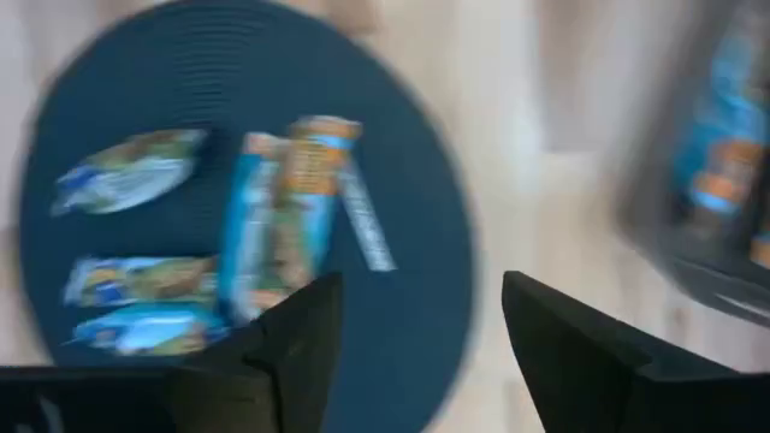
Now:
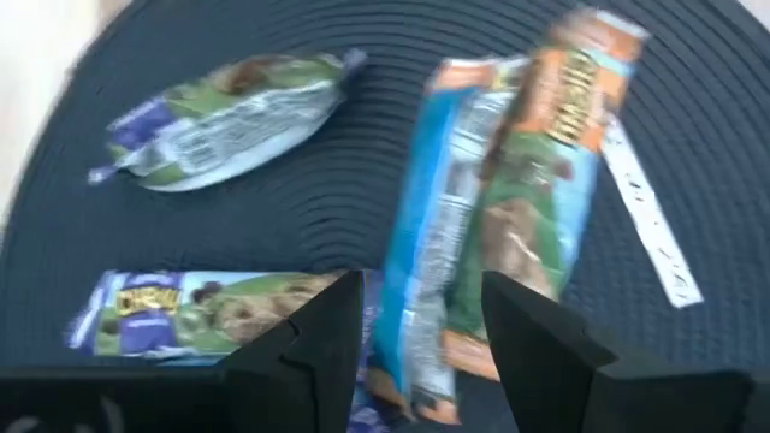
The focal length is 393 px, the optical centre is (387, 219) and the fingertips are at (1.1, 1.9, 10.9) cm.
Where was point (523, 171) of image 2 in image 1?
[288, 206]
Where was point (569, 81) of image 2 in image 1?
[310, 156]
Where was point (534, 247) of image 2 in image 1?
[297, 246]
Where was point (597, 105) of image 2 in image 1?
[329, 168]
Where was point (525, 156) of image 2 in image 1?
[288, 198]
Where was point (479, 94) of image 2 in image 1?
[264, 162]
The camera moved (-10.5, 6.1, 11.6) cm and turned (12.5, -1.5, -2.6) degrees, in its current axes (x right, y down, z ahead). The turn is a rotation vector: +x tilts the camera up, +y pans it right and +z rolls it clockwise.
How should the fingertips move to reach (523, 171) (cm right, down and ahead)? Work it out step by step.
Same point in image 1: (288, 206)
Lens distortion: small
Corrected for the turn = (288, 206) rotated by (-12.5, 1.5, 2.6) degrees = (296, 288)
Parallax in x = 296 - 523 = -227 px
Pixels from centre = 296 - 387 = -91 px
Depth = (focal length * move right - pixels from centre * move ahead) / parallax = (393 * (-10.5) - (-91) * 11.6) / (-227) = (-4126.5 - (-1055.6)) / (-227) = -3070.9 / (-227) = 13.5 cm
Right of the camera = (x - centre x) * depth / focal length = (523 - 387) * 13.5 / 393 = 4.7 cm
Down from the camera = (y - centre y) * depth / focal length = (171 - 219) * 13.5 / 393 = -1.6 cm
From the fingertips = (right, down, depth) - fingertips = (4.7, -1.6, 13.5) - (1.1, 1.9, 10.9) = (3.6, -3.5, 2.6) cm
Between the fingers? no
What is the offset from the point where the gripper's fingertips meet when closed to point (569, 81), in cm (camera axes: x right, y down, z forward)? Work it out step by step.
Same point in image 1: (310, 156)
Lens distortion: small
Corrected for the turn = (310, 156) rotated by (-12.5, 1.5, 2.6) degrees = (322, 239)
Parallax in x = 322 - 569 = -247 px
Pixels from centre = 322 - 387 = -65 px
Depth = (focal length * move right - pixels from centre * move ahead) / parallax = (393 * (-10.5) - (-65) * 11.6) / (-247) = (-4126.5 - (-754)) / (-247) = -3372.5 / (-247) = 13.7 cm
Right of the camera = (x - centre x) * depth / focal length = (569 - 387) * 13.7 / 393 = 6.3 cm
Down from the camera = (y - centre y) * depth / focal length = (81 - 219) * 13.7 / 393 = -4.8 cm
From the fingertips = (right, down, depth) - fingertips = (6.3, -4.8, 13.7) - (1.1, 1.9, 10.9) = (5.2, -6.7, 2.8) cm
Between the fingers? no
